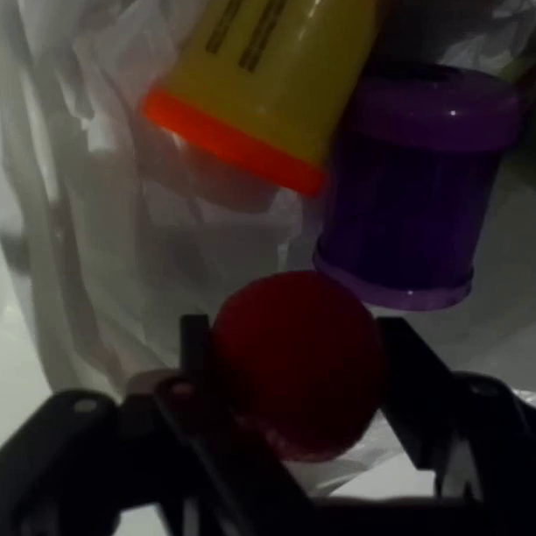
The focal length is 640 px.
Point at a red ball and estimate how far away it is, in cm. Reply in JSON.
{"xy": [298, 340], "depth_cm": 14.1}
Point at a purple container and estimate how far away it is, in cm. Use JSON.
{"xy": [430, 130], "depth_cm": 15.2}
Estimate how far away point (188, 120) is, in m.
0.146
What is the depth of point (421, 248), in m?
0.167
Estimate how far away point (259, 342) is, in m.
0.143
